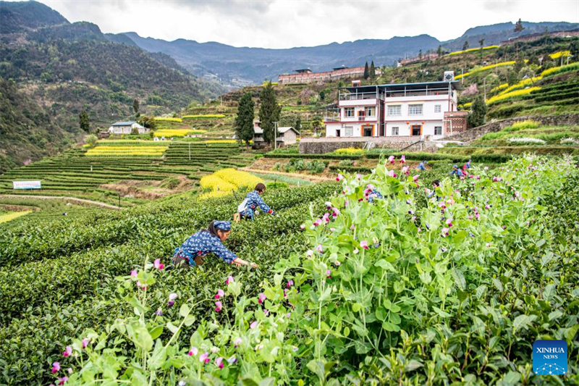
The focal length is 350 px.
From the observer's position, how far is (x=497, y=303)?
7.09 feet

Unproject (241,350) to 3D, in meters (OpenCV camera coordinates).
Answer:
(-0.25, 0.82, 1.82)

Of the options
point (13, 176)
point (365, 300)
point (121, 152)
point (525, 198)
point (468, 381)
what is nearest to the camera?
point (468, 381)

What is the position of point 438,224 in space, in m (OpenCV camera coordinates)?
(1.10, 0.23, 2.59)

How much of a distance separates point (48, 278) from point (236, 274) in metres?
3.66

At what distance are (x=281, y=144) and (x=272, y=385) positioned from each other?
169 feet

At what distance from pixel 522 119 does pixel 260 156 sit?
25592mm

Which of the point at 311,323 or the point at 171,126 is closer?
the point at 311,323

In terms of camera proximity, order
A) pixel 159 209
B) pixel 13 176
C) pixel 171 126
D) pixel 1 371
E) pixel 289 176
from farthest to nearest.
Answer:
pixel 171 126 > pixel 13 176 > pixel 289 176 > pixel 159 209 > pixel 1 371

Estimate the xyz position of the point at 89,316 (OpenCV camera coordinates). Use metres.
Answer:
(-2.33, 1.44, 4.07)

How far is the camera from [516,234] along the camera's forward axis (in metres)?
3.39

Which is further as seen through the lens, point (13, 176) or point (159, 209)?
point (13, 176)

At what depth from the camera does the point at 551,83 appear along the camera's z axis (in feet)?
122

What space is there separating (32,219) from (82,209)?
3416 mm

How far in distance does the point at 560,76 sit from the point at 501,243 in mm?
44868

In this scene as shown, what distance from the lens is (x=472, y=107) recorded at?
125 feet

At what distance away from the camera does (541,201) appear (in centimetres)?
564

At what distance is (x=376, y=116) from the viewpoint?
3844 cm

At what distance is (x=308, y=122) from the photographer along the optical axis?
6738 cm

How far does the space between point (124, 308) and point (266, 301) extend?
9.26ft

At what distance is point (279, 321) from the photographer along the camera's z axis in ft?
6.61

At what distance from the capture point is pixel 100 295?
490 centimetres
